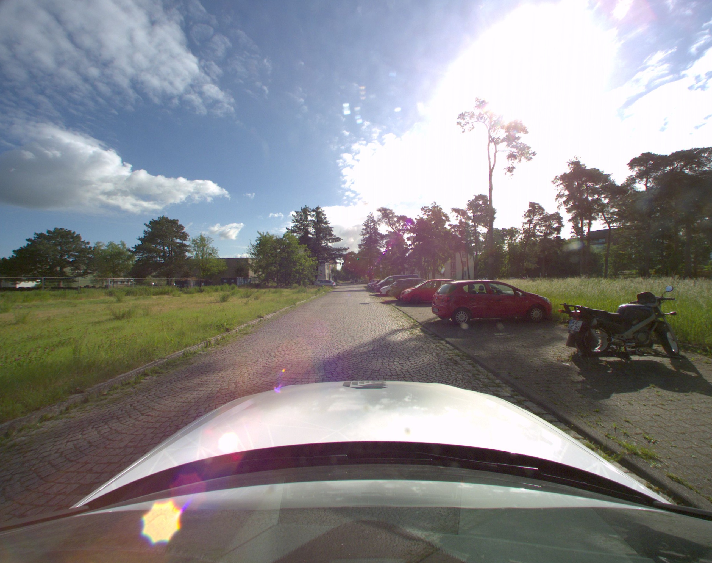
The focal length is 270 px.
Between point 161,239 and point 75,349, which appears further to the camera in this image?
point 161,239

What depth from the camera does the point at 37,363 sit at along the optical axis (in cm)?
411

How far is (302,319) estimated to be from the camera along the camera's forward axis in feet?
33.2

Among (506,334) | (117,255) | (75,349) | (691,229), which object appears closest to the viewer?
(75,349)

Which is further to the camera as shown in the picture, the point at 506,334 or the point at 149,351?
the point at 506,334

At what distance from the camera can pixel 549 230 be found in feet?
218

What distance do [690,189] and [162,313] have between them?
58696 mm

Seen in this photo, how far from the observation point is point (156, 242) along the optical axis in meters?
66.5

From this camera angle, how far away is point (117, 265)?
2774 inches

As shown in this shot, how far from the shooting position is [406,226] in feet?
169

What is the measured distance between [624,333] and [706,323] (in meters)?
2.43

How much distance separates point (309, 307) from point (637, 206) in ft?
180

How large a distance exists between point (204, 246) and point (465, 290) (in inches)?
3059

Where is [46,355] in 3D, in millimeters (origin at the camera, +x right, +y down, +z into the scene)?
(-5458, 1284, 4620)

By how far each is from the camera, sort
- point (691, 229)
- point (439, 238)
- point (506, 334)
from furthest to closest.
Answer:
point (439, 238) > point (691, 229) > point (506, 334)

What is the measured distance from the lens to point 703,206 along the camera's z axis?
35723 mm

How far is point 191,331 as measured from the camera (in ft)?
23.9

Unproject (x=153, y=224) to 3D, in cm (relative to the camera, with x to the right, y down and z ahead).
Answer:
(-5359, -1424, 6895)

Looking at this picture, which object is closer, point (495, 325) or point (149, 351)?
point (149, 351)

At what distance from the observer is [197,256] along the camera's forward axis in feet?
240

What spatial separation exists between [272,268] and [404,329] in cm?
4250

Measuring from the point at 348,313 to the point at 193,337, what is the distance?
6037mm

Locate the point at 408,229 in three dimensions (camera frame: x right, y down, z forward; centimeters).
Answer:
(911, -940, 5068)
